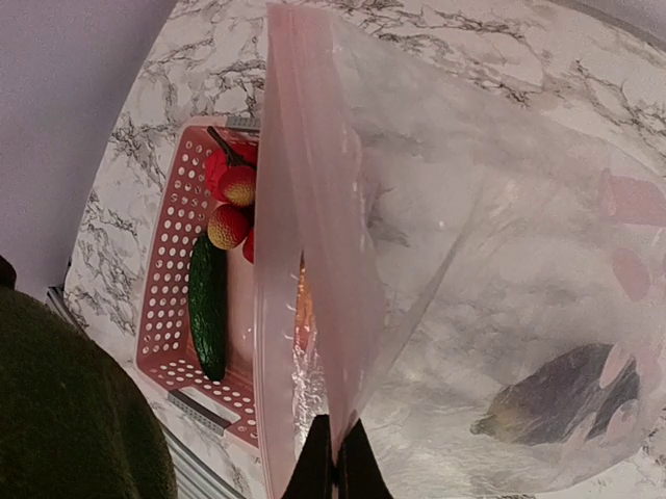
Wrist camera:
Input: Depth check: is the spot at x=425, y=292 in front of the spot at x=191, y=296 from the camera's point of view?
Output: yes
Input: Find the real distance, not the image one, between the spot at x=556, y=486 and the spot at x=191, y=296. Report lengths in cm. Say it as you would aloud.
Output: forty-four centimetres
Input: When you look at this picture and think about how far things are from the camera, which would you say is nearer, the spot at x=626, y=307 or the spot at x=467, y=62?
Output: the spot at x=626, y=307
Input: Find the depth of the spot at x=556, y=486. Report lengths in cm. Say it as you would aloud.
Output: twenty-five centimetres
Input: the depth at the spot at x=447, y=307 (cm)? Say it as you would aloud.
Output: twenty-nine centimetres
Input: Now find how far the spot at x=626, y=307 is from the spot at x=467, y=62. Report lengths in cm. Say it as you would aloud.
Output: twenty-eight centimetres
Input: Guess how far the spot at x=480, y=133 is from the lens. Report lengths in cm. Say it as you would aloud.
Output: thirty-one centimetres
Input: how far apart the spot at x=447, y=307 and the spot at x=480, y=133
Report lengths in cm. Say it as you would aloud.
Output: sixteen centimetres
